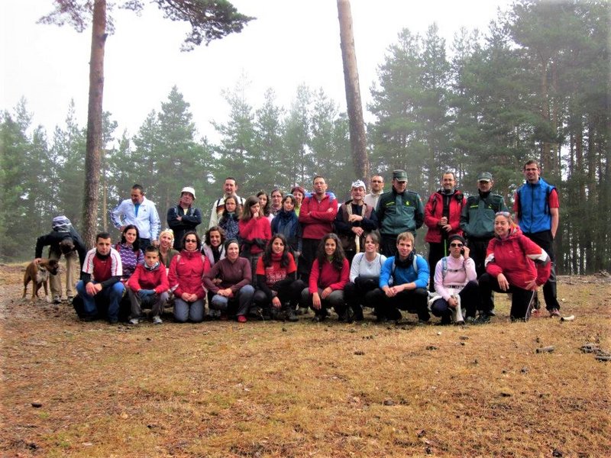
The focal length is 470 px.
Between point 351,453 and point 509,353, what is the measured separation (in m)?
2.54

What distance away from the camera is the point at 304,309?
28.0 feet

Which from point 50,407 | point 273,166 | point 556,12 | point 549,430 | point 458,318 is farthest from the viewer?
point 273,166

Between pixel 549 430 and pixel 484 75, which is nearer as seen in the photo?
pixel 549 430

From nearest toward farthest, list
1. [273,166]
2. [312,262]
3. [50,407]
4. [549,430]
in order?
[549,430]
[50,407]
[312,262]
[273,166]

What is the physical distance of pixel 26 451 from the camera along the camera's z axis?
10.8 feet

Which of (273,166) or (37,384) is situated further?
(273,166)

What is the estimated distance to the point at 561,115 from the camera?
23250 mm

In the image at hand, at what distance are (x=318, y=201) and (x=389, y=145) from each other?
23.2 metres

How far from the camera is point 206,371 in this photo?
480 cm

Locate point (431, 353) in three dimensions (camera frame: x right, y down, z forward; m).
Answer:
(1.35, 1.32, 4.99)

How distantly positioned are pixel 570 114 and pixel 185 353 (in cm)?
2279

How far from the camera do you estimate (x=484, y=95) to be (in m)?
25.8

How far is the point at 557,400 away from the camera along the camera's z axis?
372 cm

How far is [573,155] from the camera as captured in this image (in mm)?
24875

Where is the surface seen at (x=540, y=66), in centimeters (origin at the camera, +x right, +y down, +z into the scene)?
(1188, -821, 2367)

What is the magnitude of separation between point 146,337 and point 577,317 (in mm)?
6169

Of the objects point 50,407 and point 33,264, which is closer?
point 50,407

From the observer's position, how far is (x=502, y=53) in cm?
2423

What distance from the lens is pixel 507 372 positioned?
4332mm

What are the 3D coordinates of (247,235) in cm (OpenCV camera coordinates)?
(-103, 12, 836)

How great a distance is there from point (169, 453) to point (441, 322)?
187 inches

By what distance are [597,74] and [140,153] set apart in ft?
109
